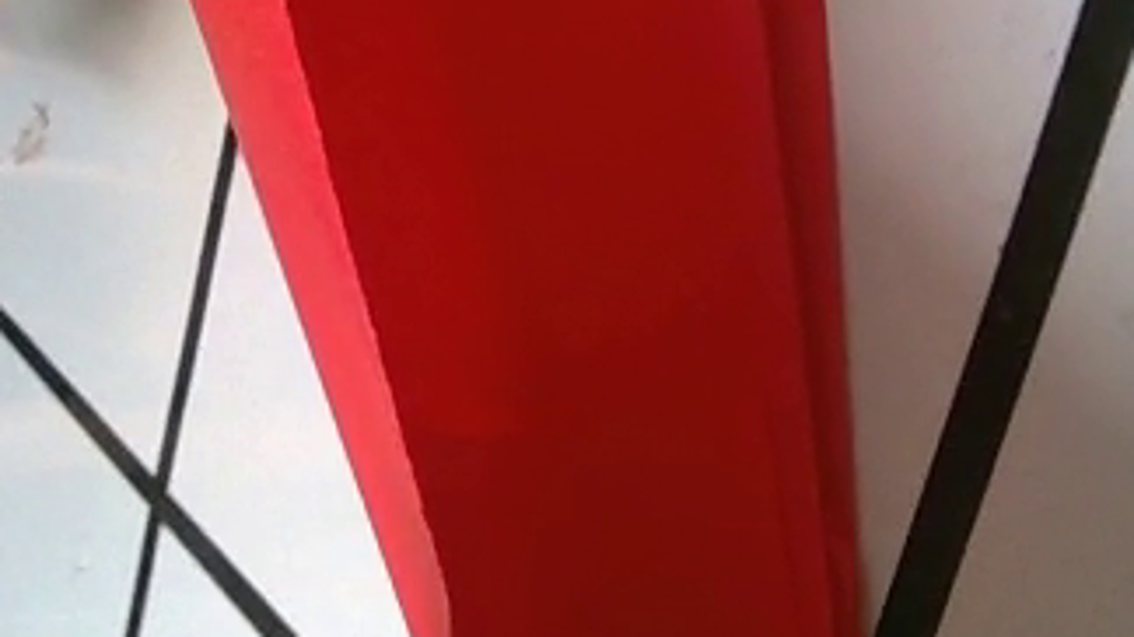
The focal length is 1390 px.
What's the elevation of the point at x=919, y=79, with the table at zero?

0 mm

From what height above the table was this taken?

76 mm

